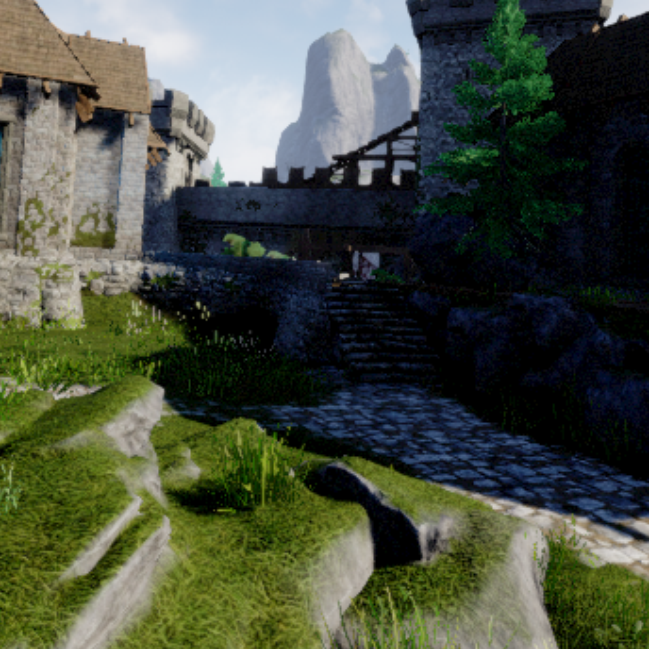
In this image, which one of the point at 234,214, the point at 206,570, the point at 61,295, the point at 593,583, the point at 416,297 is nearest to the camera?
the point at 206,570

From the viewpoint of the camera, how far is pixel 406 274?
3643cm

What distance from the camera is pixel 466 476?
8577 mm

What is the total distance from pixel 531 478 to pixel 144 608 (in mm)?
5821

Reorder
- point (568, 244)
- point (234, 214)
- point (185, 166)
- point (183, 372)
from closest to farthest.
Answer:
point (183, 372) → point (568, 244) → point (234, 214) → point (185, 166)

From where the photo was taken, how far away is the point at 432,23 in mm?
36647

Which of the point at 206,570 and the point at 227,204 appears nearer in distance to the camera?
the point at 206,570

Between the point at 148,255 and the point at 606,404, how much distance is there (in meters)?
15.5

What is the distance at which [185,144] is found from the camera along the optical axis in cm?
4443

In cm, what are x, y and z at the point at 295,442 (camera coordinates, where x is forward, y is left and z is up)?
(932, 48, -166)

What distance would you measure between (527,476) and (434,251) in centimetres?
1240

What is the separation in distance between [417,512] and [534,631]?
1.18 metres

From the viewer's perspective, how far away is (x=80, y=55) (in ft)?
70.0

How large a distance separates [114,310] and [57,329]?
2127mm

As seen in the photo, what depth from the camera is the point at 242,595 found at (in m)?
4.86

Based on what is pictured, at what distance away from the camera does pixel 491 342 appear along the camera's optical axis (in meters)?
13.7

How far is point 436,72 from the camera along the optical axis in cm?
3741

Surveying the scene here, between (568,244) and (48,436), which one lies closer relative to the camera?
(48,436)

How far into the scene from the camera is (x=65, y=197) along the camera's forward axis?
723 inches

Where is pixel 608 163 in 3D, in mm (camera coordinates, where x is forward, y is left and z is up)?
(19154, -8632, 5098)

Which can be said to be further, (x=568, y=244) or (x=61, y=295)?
(x=568, y=244)

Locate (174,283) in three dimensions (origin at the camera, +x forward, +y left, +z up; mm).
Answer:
(20192, 5147, 1452)

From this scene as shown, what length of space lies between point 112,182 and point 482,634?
2060cm
